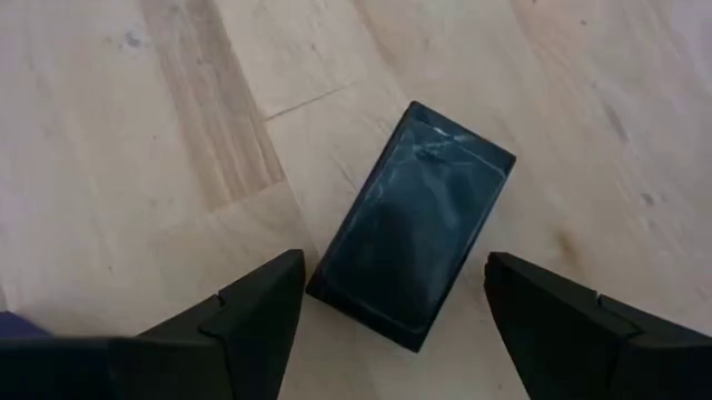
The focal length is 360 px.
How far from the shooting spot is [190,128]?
110 millimetres

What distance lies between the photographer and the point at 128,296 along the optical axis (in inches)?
4.10

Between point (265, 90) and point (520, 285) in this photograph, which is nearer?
point (520, 285)

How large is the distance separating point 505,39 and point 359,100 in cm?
5.2

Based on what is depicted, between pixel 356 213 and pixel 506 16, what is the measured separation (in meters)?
0.084

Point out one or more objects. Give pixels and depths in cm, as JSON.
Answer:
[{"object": "dark rectangle", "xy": [414, 222], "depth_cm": 9.5}]

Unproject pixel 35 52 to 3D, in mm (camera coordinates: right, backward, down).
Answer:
(-101, -112, -47)

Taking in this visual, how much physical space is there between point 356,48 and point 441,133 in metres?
0.042

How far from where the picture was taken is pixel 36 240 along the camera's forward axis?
4.15 inches

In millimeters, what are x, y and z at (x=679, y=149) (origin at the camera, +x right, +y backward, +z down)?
(102, -113, -17)

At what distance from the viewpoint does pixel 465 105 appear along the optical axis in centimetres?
11.3

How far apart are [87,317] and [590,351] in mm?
126

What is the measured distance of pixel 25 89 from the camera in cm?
11.1

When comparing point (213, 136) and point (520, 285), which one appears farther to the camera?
point (213, 136)

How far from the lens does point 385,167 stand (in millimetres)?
97

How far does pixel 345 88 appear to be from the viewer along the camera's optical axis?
4.44 inches

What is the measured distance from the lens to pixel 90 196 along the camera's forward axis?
0.107 metres
